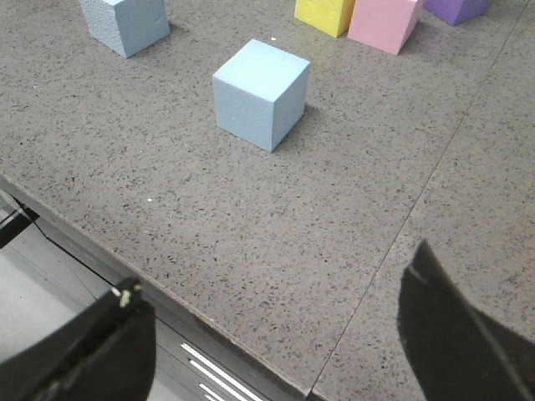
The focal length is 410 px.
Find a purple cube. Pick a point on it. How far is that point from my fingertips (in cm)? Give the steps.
Where the fingertips would meet: pixel (275, 303), depth ≈ 11.7 cm
Purple cube: pixel (460, 12), depth ≈ 47.8 cm
Forward = object depth - fingertip depth = 47.8 - 11.7 = 36.1 cm
Right of the fingertips ≈ 22.2 cm
Down from the fingertips ≈ -23.7 cm
Straight-line distance = sqrt(forward^2 + right^2 + down^2) = sqrt(36.1^2 + 22.2^2 + (-23.7)^2) = 48.6 cm
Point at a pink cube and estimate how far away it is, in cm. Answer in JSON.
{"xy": [383, 24], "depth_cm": 43.5}
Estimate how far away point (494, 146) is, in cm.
37.9
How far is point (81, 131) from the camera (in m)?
0.369
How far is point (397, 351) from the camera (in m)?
0.269
